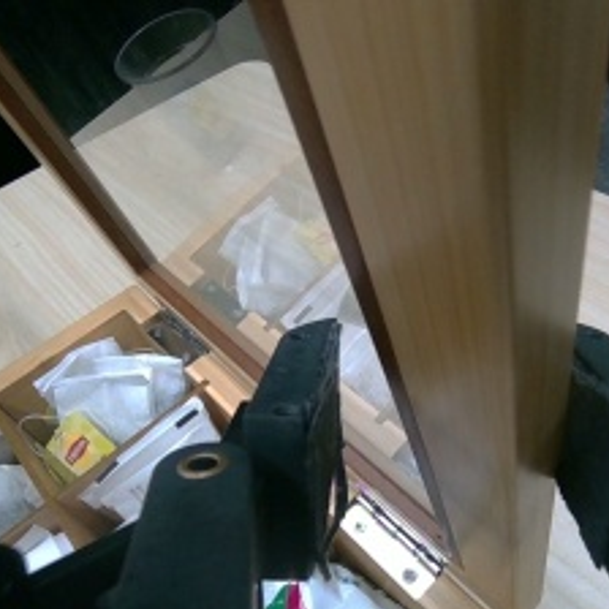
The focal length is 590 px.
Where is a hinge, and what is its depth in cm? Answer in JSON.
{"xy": [411, 561], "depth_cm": 19.0}
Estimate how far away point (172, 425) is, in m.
0.234
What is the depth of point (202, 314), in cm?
25.8
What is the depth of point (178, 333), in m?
0.265
